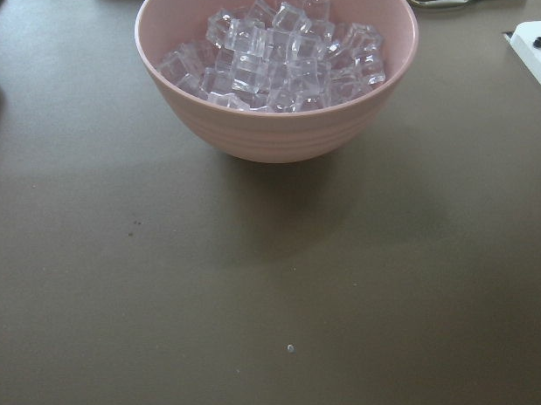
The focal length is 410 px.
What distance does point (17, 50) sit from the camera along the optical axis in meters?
0.42

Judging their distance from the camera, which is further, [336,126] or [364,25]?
[364,25]

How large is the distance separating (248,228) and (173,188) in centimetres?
7.1

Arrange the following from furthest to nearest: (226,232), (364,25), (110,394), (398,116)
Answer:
(398,116)
(364,25)
(226,232)
(110,394)

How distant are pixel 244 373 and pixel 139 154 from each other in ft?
0.66

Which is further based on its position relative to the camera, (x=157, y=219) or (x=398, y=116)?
(x=398, y=116)

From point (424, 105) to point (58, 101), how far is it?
0.34 metres

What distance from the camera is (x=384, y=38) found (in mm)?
328

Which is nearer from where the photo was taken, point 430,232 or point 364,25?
point 430,232

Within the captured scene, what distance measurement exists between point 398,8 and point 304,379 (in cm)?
27.2

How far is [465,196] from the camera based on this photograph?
0.32 meters

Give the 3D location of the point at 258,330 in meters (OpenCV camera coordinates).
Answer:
(-0.008, 0.083, 0.262)

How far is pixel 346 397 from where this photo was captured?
0.790 ft

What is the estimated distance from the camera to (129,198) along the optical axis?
321 millimetres

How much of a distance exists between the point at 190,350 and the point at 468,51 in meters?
0.40

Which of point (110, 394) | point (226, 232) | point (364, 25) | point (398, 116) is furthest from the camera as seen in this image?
point (398, 116)

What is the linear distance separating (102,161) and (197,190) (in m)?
0.09

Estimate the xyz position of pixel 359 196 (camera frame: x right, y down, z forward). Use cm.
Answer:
(7.1, -0.4, 32.3)

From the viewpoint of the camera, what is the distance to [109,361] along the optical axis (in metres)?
0.25

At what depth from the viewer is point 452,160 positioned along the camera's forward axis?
1.130ft

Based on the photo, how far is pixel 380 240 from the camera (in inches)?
11.84

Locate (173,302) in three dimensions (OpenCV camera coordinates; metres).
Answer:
(-0.065, 0.067, 0.273)

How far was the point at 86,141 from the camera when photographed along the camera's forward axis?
0.35m
